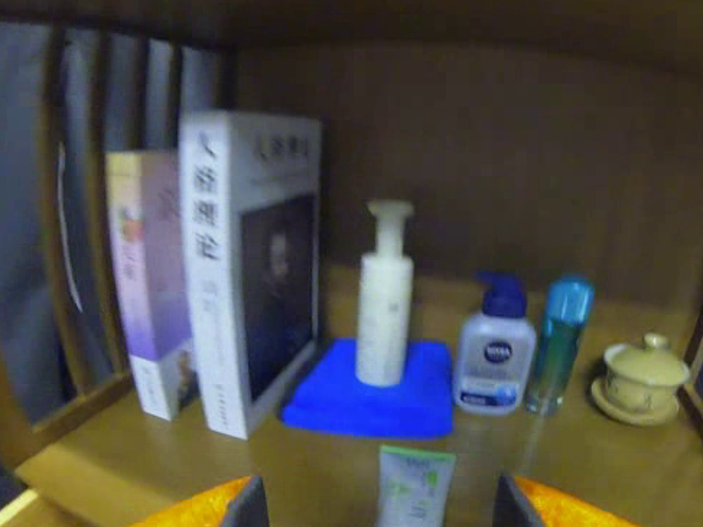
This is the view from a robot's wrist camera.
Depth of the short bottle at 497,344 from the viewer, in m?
~0.357 m.
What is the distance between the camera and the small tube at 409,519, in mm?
~219 mm.
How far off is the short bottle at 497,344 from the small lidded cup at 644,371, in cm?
~13.6 cm.
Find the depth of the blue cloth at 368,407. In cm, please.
~36.0 cm.
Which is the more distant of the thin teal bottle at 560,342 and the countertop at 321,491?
The thin teal bottle.
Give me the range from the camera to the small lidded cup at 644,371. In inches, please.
~14.0 in.
